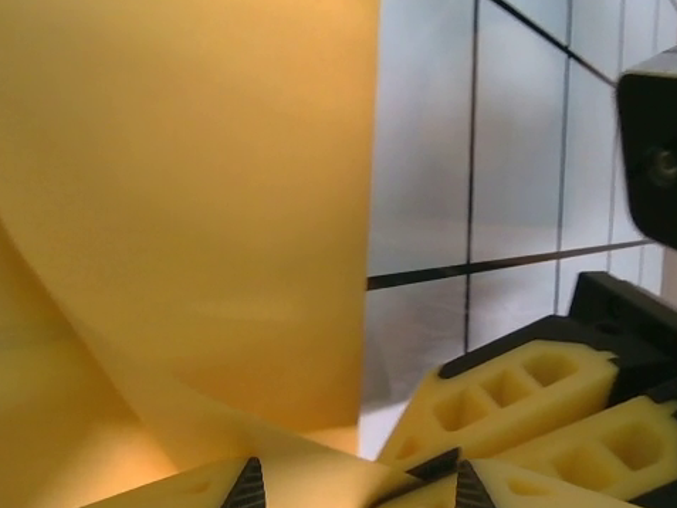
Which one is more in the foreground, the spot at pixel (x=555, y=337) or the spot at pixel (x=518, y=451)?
the spot at pixel (x=518, y=451)
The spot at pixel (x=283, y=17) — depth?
5.1 in
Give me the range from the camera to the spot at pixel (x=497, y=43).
8.4 in
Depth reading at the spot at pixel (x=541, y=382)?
5.0 in
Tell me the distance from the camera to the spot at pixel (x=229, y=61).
4.6 in
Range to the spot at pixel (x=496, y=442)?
4.4 in
